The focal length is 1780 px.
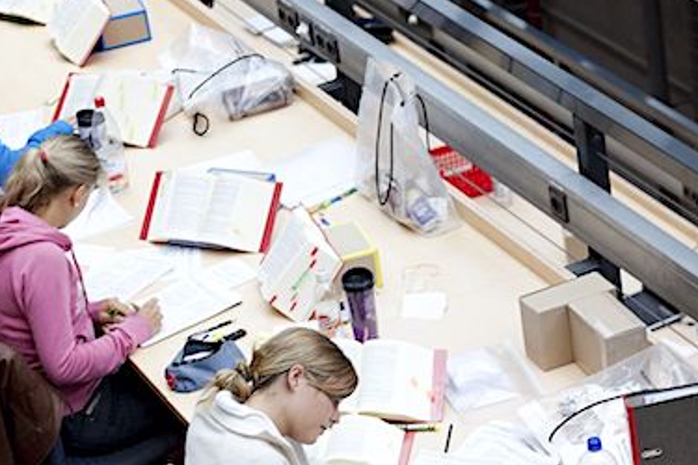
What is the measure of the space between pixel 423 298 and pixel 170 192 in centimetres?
83

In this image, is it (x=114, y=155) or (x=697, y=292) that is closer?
(x=697, y=292)

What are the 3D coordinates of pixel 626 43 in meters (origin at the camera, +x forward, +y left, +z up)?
(6.73, -1.03, 0.70)

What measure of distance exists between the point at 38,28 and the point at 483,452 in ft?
8.80

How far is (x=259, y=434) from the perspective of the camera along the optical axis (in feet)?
11.0

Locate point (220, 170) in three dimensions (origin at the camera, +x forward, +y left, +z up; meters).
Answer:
(4.85, 0.35, 0.17)

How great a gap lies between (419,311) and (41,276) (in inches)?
35.0

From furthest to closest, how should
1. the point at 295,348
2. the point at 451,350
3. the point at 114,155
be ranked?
the point at 114,155 → the point at 451,350 → the point at 295,348

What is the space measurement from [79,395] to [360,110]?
1.11 metres

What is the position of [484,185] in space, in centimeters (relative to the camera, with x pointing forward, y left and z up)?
(489, -37, 13)

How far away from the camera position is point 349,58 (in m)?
4.96

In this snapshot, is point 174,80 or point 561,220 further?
point 174,80

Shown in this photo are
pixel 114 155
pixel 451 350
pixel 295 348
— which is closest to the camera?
pixel 295 348

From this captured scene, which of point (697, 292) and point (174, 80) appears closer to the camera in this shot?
point (697, 292)

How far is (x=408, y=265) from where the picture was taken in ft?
14.4

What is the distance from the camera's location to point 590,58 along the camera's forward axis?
6.85m

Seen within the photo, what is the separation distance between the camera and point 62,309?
4041mm

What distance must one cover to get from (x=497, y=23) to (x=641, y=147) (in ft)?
4.87

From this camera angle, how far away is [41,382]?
3945 millimetres

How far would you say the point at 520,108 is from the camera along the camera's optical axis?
16.0ft

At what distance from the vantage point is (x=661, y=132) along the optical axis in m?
4.32

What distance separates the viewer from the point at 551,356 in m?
3.91

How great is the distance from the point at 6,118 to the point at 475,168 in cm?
144
